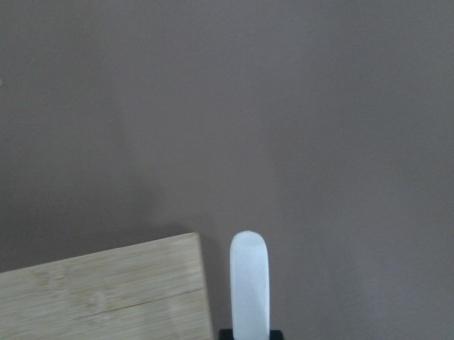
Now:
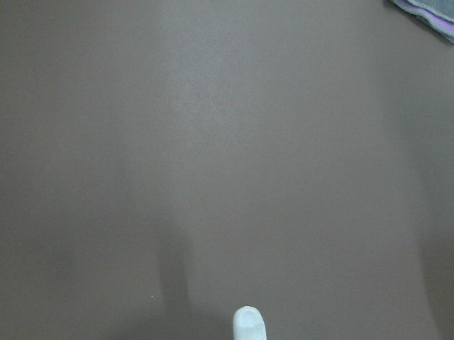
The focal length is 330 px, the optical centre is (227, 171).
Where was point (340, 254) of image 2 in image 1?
out of view
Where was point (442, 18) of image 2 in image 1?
out of view
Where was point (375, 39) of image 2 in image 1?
out of view
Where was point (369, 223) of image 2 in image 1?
out of view
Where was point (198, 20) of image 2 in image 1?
out of view
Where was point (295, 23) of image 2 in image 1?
out of view
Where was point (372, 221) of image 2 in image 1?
out of view
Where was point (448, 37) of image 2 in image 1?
out of view
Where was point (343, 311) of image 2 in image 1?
out of view
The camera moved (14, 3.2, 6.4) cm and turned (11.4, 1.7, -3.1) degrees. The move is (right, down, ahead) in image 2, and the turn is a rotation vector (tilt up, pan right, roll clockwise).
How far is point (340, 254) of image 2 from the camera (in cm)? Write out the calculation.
In image 1: out of view, so can't triangulate
Depth: about 27.6 cm
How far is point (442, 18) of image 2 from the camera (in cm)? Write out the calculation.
In image 1: out of view, so can't triangulate
Depth: about 39.8 cm
